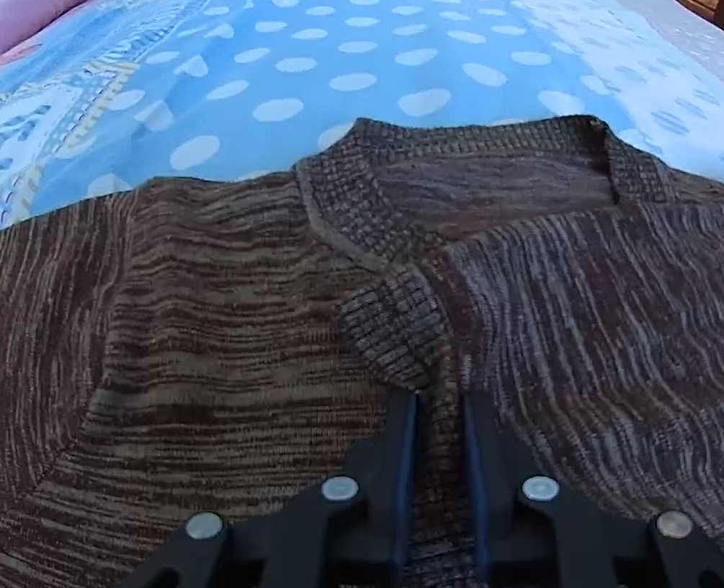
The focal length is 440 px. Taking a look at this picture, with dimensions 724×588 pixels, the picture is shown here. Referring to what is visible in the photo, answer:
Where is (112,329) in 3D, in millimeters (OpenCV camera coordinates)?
(-90, 12, 139)

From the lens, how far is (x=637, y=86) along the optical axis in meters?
0.265

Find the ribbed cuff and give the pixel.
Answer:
(398, 332)

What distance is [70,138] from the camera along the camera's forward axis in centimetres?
24.1

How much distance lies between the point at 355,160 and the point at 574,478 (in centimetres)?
15.3

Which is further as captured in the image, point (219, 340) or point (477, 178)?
point (477, 178)

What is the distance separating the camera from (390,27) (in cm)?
33.7

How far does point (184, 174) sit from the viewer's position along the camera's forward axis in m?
0.208

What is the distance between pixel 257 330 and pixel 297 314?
1.5 cm

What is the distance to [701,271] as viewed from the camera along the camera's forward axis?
141 millimetres

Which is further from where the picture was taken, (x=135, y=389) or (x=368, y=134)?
(x=368, y=134)

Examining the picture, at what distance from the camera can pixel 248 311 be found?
0.490 ft

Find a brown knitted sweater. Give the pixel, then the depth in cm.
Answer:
(624, 307), 13.6 cm

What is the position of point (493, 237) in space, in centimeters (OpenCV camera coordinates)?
(4.6, -2.0, 15.0)

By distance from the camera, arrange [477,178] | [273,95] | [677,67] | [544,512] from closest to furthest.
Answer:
[544,512], [477,178], [273,95], [677,67]

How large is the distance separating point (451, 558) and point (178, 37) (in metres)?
0.456

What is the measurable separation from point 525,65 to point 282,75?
0.175 m

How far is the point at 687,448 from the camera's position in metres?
0.101

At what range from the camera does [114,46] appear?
36.4cm
